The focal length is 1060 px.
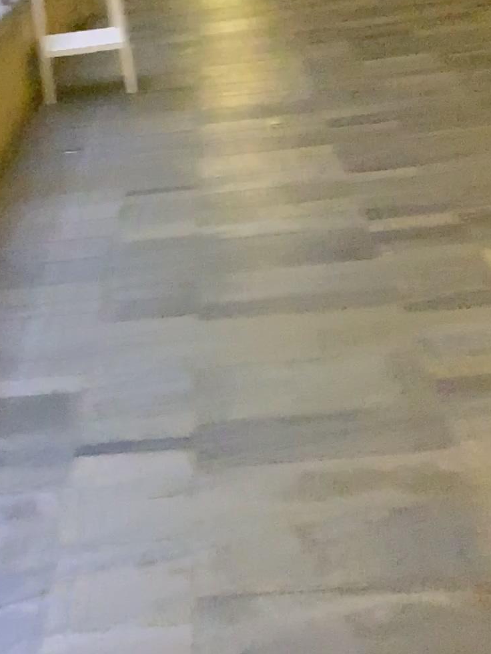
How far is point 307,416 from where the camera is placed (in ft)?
8.75

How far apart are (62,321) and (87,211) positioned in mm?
1002

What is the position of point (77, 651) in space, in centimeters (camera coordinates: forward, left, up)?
(198, 32, -61)

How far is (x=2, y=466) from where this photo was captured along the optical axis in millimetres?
2566

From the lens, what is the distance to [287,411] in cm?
269

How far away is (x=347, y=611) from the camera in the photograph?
2.03m

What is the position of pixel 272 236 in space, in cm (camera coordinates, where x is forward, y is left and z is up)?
(378, -9, 32)

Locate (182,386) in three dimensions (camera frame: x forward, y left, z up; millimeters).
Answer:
(2850, 169, -159)

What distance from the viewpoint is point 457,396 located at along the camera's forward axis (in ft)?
8.84

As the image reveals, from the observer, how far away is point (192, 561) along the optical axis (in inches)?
86.6

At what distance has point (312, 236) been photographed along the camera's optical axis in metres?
3.75

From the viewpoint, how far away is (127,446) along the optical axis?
261cm

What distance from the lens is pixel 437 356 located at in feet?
9.47
